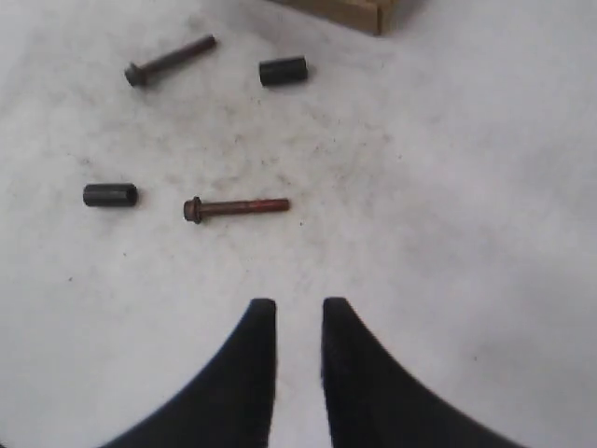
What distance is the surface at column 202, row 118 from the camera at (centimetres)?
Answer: ~34.8 cm
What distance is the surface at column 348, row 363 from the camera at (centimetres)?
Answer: ~8.4 cm
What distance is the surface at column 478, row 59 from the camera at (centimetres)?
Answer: ~32.2 cm
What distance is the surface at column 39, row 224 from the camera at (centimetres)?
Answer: ~35.1 cm
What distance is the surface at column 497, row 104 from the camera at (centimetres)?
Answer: ~31.3 cm
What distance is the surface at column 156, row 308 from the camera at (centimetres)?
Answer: ~32.4 cm
